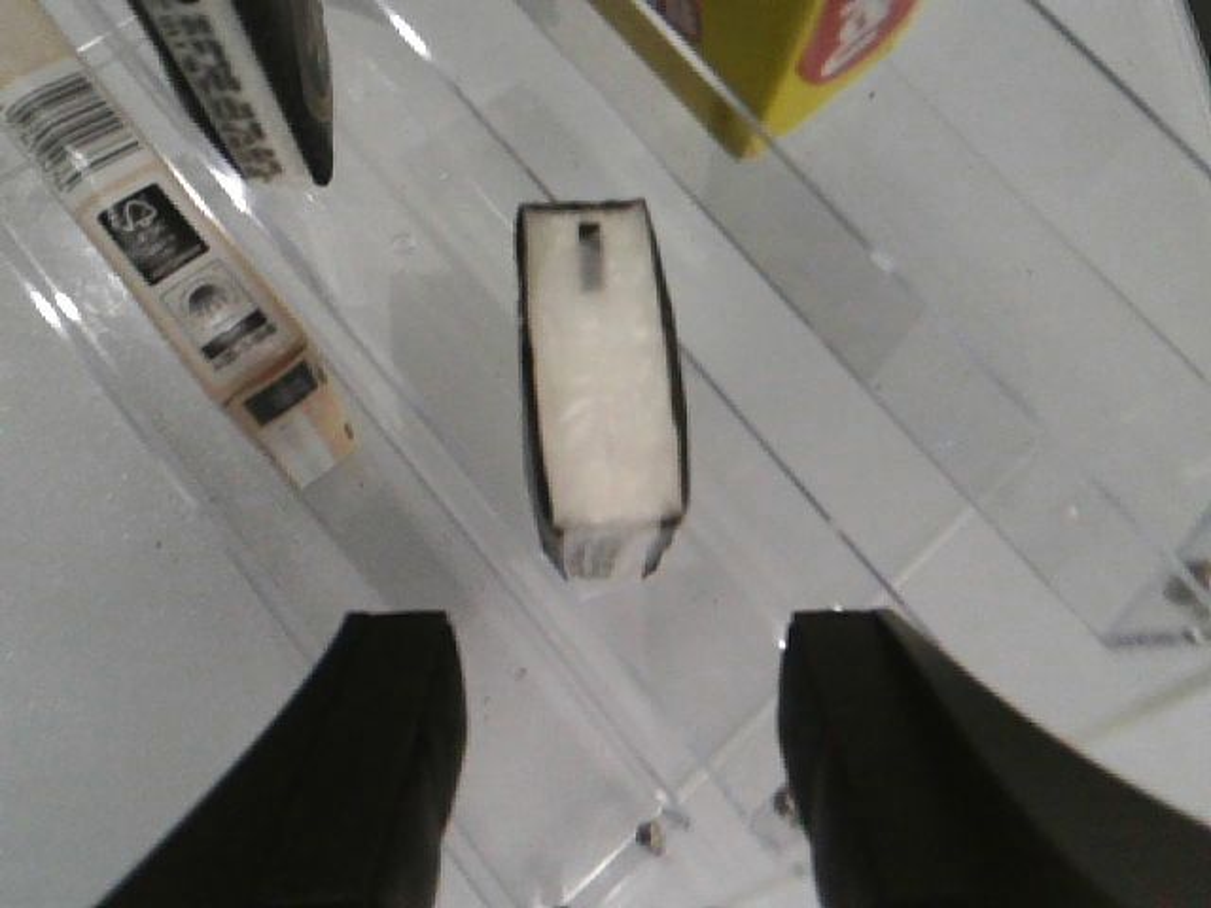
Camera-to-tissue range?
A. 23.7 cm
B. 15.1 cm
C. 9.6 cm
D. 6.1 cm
B

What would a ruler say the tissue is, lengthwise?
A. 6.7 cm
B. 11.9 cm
A

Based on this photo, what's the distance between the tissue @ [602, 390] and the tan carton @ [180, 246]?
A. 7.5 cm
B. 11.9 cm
B

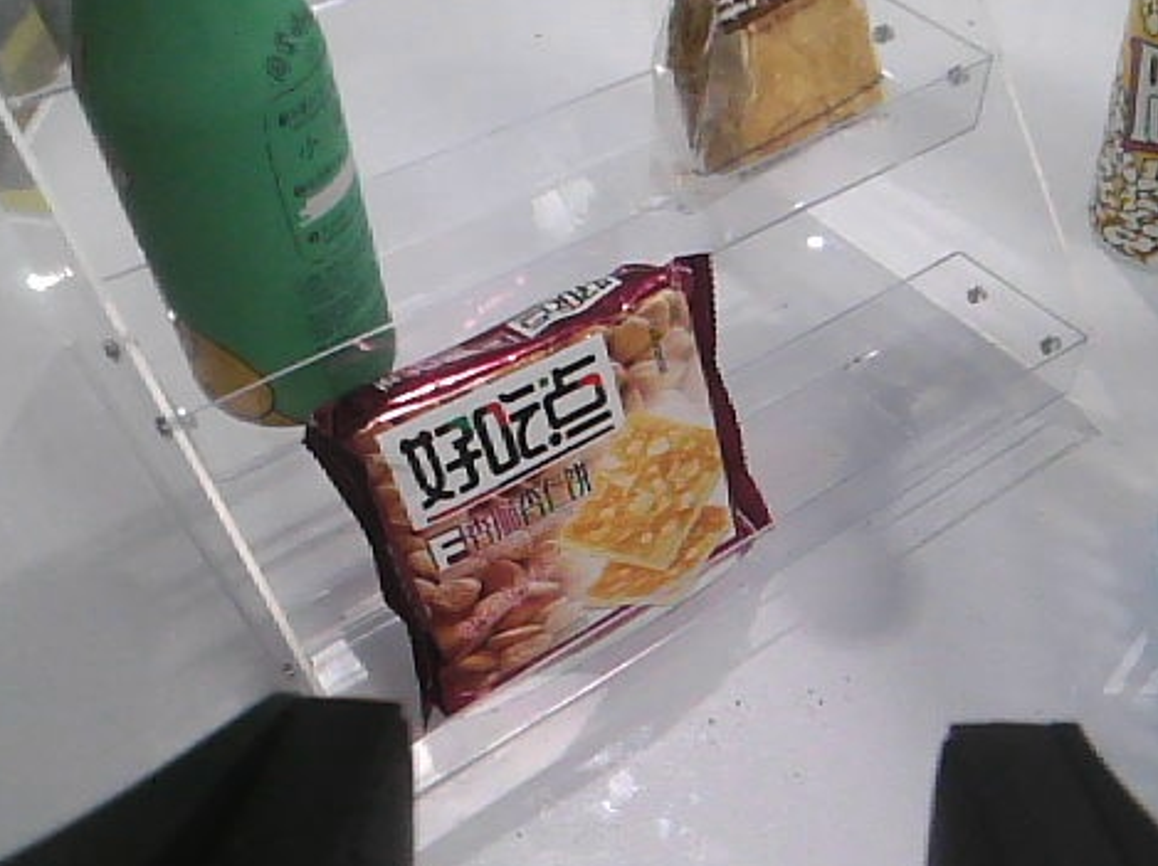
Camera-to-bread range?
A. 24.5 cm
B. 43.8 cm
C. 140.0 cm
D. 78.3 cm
B

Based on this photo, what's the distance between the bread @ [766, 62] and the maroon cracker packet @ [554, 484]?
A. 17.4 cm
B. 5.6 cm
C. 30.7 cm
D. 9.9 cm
A

